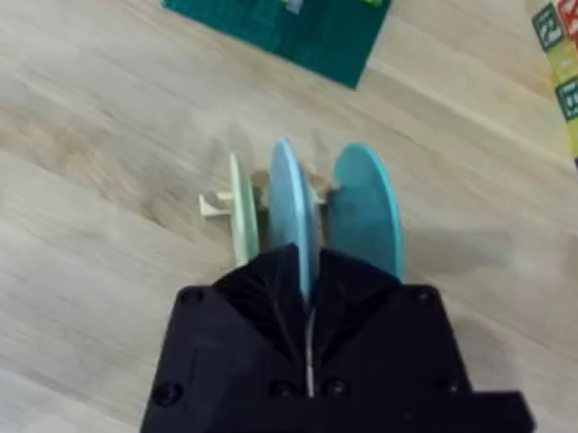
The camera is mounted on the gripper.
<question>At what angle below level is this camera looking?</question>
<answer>about 85°</answer>
